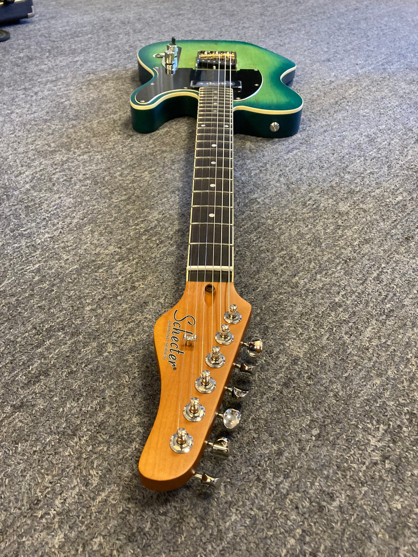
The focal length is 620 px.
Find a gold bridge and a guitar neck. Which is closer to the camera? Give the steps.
Gold bridge: at (216, 60), depth ≈ 104.3 cm
Guitar neck: at (211, 190), depth ≈ 75.0 cm
Depths: 75.0 < 104.3
Answer: guitar neck
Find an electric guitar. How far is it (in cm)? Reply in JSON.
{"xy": [210, 242], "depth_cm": 68.4}
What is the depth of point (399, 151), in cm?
94.5
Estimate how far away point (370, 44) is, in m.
1.282
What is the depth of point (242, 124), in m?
0.960
